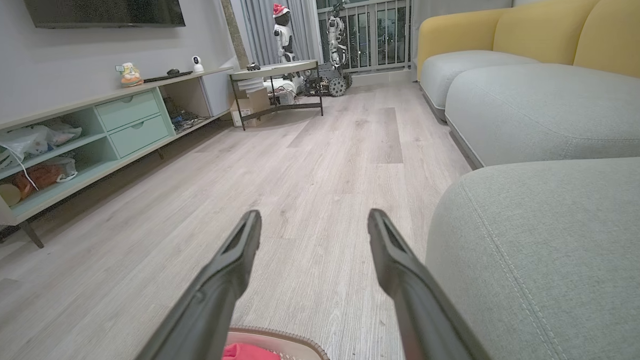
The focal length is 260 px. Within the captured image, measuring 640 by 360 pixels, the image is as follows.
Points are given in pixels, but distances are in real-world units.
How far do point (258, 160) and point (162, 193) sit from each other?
0.560 metres

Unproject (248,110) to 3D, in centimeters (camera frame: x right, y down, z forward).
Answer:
(-63.1, -62.1, 236.4)

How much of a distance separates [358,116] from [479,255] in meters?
2.025

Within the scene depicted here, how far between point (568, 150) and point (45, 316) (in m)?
1.478

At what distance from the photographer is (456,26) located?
7.989 ft

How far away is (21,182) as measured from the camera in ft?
3.746

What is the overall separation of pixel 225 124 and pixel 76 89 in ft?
4.109

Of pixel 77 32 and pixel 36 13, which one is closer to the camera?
pixel 36 13

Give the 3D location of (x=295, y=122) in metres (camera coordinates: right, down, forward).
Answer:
(-0.217, -0.514, 2.391)

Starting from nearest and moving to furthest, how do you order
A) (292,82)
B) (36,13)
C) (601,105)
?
(601,105) → (36,13) → (292,82)

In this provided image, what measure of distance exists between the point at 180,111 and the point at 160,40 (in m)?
0.608

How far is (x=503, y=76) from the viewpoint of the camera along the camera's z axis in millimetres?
1149

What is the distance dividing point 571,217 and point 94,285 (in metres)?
1.228

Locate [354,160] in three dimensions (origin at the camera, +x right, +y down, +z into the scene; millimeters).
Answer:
(186, -102, 1474)

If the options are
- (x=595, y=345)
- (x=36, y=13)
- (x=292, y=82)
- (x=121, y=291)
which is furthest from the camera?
(x=292, y=82)

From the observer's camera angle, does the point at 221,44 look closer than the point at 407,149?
No

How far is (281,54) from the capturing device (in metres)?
3.362

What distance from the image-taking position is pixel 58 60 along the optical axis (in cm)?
143.0

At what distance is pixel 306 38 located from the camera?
356.1cm

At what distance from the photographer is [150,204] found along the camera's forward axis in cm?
133.8

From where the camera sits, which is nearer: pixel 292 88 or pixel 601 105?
pixel 601 105

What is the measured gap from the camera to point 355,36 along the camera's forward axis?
370.6cm

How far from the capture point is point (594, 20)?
1.229 metres
